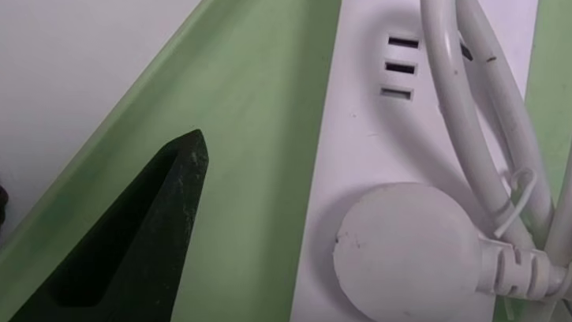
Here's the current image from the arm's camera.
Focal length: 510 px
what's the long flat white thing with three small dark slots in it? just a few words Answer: a power strip
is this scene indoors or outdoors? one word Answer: indoors
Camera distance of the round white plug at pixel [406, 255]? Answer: Approx. 10.7 cm
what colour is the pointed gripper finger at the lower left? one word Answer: black
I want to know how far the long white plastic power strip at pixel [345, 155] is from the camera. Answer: Approx. 12.5 cm
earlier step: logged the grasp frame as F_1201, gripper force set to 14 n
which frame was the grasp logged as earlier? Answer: frame F_1201
